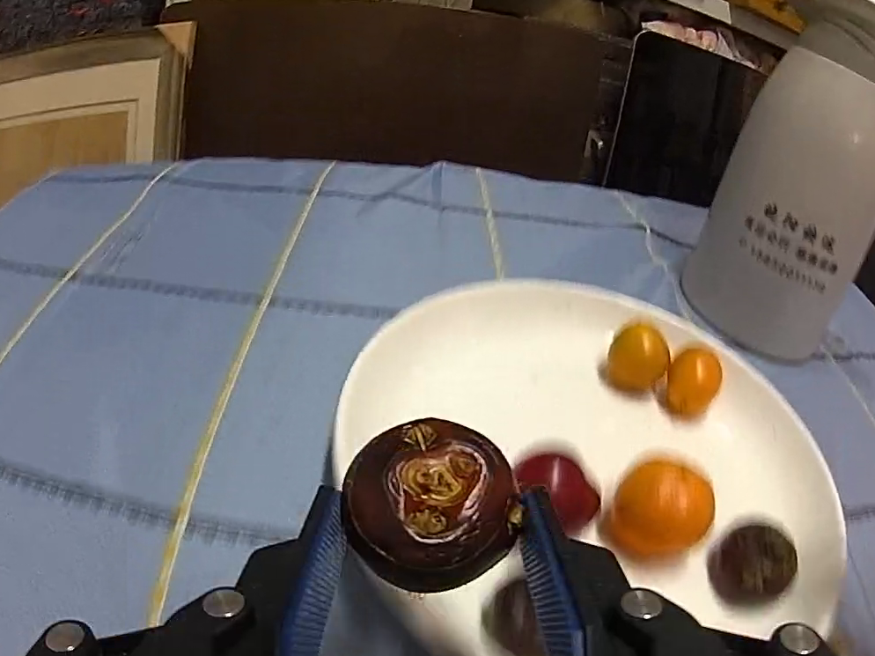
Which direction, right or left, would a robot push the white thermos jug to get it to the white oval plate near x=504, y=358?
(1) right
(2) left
(2)
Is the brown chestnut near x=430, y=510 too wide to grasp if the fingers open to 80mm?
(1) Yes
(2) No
(2)
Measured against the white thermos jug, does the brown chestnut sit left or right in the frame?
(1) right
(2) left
(2)
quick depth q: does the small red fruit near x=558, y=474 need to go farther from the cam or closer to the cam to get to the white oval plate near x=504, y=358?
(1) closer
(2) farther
(2)
